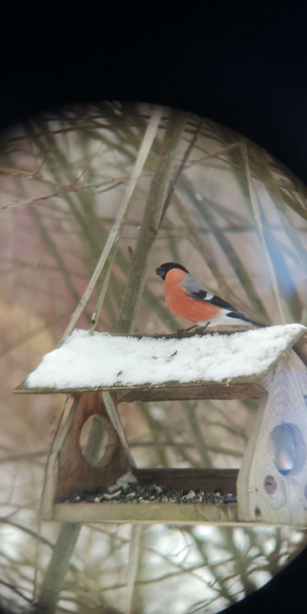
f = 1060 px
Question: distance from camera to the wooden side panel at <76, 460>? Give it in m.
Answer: The depth is 1.37 meters.

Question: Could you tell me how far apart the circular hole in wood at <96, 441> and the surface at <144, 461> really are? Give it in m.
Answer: It's about 0.07 meters.

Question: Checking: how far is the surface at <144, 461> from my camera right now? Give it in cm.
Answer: About 143 centimeters.

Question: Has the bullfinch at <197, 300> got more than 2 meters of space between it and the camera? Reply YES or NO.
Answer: NO

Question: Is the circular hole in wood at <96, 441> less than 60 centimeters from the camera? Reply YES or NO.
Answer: NO

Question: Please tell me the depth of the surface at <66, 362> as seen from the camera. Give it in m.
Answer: Depth: 1.29 meters.

